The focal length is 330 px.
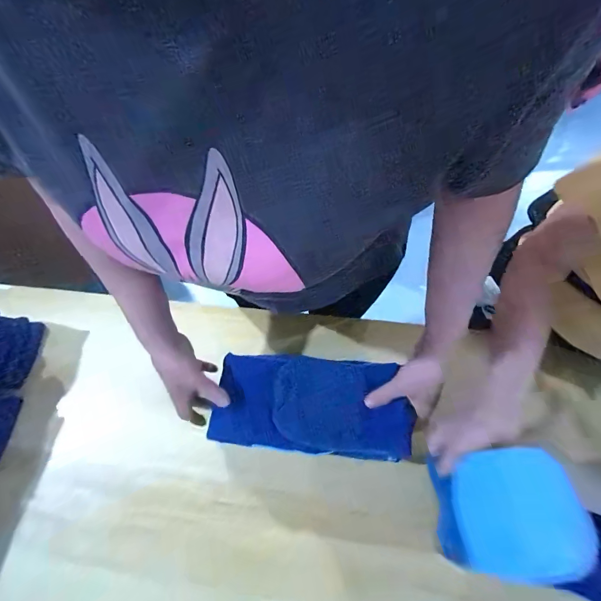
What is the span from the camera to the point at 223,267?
235mm

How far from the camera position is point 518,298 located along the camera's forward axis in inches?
16.73

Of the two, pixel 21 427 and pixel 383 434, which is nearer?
pixel 383 434

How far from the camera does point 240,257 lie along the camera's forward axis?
225 mm

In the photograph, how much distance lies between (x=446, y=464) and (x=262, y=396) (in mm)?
262

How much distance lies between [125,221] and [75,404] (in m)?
0.56

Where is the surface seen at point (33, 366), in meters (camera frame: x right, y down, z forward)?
(-0.518, 0.125, 0.656)

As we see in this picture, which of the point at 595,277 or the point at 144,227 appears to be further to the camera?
the point at 595,277

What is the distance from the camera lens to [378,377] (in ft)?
1.59

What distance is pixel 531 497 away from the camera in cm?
36.9

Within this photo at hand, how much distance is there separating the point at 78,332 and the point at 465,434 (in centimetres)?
72.5

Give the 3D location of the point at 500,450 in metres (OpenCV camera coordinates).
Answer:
(0.241, 0.180, 0.398)

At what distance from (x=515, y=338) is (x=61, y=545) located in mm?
727

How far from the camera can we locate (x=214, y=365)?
0.59 meters

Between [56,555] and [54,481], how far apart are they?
104 mm

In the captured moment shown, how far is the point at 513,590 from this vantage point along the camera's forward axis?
0.50m

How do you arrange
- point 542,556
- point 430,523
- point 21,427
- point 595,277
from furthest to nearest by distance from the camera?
point 21,427 > point 430,523 > point 595,277 > point 542,556

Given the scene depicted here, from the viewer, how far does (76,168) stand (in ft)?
0.62

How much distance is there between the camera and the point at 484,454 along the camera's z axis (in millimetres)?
404

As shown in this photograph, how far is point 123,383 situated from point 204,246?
595 millimetres

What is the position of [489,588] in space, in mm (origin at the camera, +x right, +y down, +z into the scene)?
(292, 443, 522)

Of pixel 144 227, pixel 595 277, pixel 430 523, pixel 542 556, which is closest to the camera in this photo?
pixel 144 227
